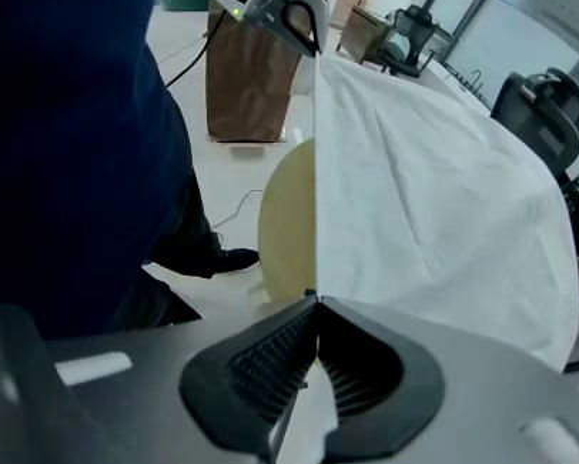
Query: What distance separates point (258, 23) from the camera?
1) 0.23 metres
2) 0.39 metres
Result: 1
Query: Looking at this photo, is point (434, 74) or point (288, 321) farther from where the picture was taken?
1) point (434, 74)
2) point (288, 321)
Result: 1
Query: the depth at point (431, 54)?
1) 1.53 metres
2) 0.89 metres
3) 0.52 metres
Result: 1
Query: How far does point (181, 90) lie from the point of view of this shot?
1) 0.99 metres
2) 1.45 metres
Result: 2
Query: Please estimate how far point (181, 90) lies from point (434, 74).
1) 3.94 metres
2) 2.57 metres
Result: 2
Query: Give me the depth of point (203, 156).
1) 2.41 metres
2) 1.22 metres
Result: 2
